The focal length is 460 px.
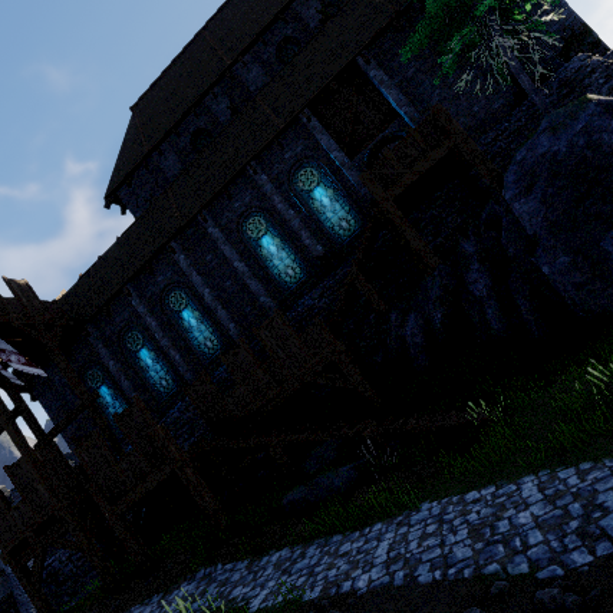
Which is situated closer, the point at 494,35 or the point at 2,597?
the point at 494,35

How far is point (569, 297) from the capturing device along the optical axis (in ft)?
48.3

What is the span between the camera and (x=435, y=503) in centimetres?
897

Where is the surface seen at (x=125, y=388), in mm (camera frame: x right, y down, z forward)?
(-8578, 3991, 21531)

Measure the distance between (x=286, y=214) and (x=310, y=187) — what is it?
158 centimetres

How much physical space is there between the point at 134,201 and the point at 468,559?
24.7 metres

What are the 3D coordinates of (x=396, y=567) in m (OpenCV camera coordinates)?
(1.49, 4.31, 7.03)

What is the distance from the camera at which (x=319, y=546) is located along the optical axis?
9.80 metres

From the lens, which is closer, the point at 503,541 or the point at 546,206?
the point at 503,541

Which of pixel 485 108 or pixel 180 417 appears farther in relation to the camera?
pixel 180 417

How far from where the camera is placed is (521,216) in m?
14.4

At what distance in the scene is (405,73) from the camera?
19.3m

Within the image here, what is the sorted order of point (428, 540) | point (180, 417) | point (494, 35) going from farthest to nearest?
point (180, 417), point (494, 35), point (428, 540)

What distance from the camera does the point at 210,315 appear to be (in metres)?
20.9

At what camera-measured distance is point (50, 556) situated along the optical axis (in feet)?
71.2

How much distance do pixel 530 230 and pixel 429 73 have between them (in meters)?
8.33

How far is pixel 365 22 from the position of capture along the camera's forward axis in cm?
2018

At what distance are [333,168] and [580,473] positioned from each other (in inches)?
613

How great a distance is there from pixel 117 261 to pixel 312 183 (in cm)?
1054

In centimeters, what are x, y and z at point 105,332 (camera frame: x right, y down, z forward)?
(-980, 140, 2252)

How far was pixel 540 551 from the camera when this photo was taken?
5.65m

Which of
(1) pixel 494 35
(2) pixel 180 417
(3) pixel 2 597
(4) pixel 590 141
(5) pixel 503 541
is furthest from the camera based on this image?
(3) pixel 2 597

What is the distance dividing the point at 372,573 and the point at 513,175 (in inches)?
470
